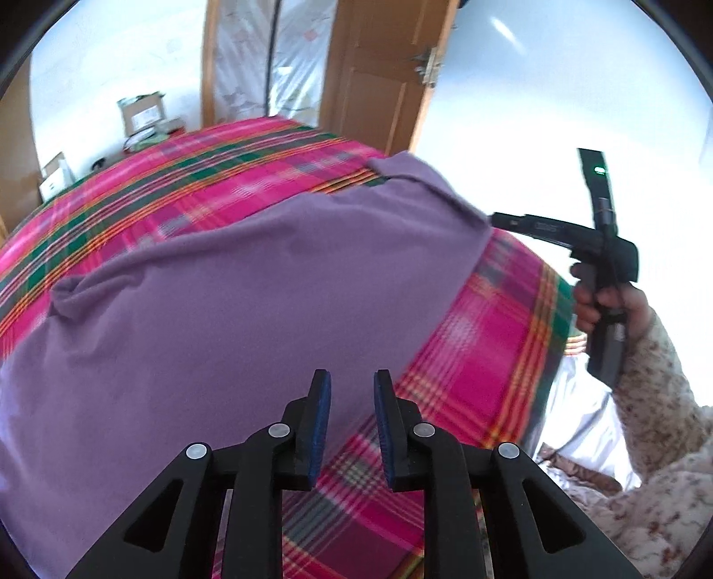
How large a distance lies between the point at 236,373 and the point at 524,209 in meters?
1.284

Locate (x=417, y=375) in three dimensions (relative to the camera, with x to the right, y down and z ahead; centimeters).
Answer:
(4.2, 4.7, 18.0)

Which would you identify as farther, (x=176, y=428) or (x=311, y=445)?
(x=176, y=428)

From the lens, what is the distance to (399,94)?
91.9 centimetres

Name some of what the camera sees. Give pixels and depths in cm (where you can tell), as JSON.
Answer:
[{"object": "pink plaid sheet", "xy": [481, 339], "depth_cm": 20.7}, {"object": "patterned sleeve", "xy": [646, 379]}, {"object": "purple garment", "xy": [245, 290], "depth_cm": 17.3}]

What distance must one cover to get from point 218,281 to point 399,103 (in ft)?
3.920

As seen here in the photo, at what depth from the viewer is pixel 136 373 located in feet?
0.405

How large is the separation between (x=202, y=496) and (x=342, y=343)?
0.437ft

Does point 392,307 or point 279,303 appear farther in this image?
point 392,307

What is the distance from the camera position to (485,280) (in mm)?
256

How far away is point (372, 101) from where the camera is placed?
1089mm

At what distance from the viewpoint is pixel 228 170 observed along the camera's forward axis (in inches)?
12.76

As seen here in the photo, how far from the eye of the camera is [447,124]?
111.2 centimetres

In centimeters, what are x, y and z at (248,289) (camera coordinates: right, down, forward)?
(-7.1, -1.2, 17.4)

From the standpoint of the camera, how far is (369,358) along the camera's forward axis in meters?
0.174

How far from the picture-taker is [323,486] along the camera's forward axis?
0.415 feet

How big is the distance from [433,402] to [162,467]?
0.565 ft

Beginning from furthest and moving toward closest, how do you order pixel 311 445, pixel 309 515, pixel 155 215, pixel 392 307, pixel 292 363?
pixel 155 215 > pixel 392 307 > pixel 292 363 > pixel 309 515 > pixel 311 445
